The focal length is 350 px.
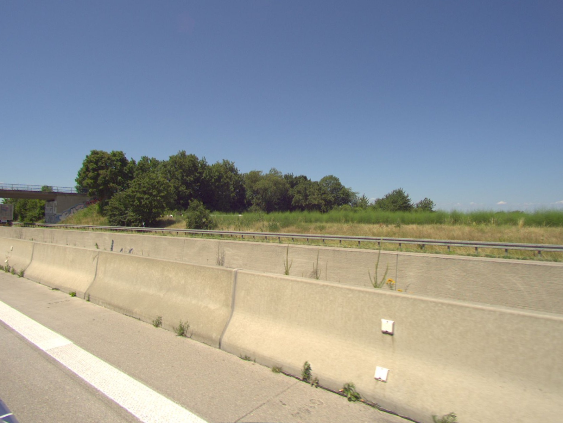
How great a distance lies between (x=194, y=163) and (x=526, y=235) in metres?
59.5

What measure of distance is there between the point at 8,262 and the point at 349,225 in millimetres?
29608

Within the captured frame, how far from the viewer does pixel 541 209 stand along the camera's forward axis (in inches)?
1095

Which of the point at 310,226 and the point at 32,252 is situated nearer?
the point at 32,252

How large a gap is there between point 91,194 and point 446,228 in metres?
57.5

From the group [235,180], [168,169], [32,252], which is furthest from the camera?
[235,180]

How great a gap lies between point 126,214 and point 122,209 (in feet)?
3.06

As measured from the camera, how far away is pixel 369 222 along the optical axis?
1423 inches

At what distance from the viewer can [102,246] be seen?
34.5 feet

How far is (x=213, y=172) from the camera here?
71737 millimetres

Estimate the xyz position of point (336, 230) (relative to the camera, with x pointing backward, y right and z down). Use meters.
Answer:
(-34.19, 5.23, 1.76)

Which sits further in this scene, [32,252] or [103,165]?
[103,165]

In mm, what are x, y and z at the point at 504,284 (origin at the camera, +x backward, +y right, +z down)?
(-4360, 2613, 839)

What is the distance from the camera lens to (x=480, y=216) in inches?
1181

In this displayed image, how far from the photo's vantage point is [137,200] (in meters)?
49.0

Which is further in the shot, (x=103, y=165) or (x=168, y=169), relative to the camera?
(x=168, y=169)

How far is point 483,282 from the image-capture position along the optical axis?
4.49 m

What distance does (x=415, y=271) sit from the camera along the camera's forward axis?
194 inches

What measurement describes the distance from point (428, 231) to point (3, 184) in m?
68.9

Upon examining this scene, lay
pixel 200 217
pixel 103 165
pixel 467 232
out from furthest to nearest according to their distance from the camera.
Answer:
pixel 103 165 > pixel 200 217 > pixel 467 232

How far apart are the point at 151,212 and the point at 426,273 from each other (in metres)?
52.3

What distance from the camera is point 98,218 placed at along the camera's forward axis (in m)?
60.1

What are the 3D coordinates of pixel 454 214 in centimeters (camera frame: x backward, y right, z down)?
(-3099, 1453, 25)
